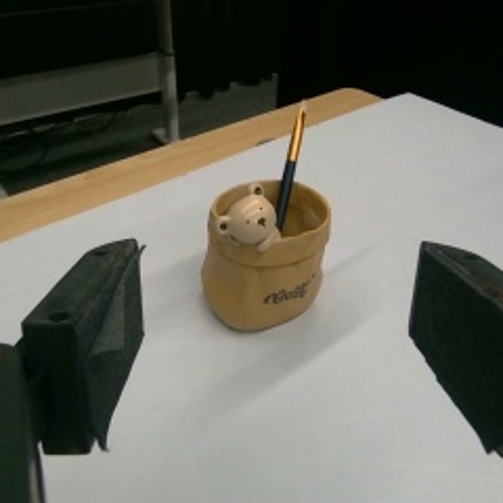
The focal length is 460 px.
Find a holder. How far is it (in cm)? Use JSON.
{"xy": [265, 273], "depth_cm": 27.9}
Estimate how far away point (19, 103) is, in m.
1.539
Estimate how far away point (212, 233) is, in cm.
28.5
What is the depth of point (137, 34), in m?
1.891
